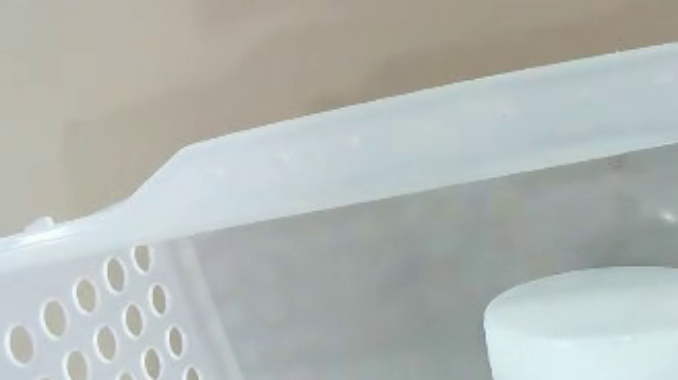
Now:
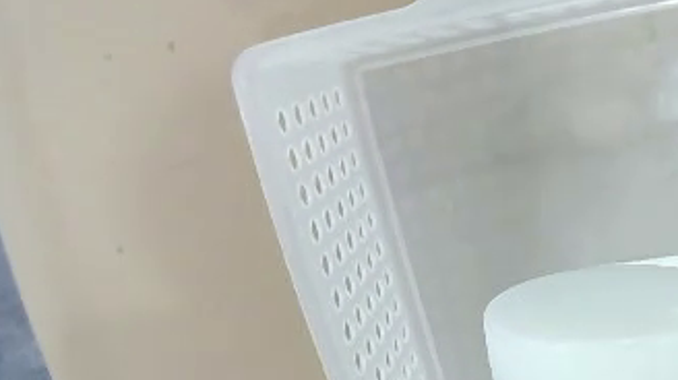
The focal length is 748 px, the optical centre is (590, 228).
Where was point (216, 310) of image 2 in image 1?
out of view
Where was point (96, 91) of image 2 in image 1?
out of view
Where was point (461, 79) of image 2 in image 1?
[320, 224]
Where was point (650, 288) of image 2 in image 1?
moved
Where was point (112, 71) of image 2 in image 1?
out of view
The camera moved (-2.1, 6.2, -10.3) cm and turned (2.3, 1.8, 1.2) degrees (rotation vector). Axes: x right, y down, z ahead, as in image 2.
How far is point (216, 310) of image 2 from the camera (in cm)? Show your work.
Match in image 1: out of view, so can't triangulate
Depth ≈ 29.6 cm
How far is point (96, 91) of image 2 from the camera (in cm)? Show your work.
Match in image 1: out of view, so can't triangulate
Depth ≈ 26.3 cm
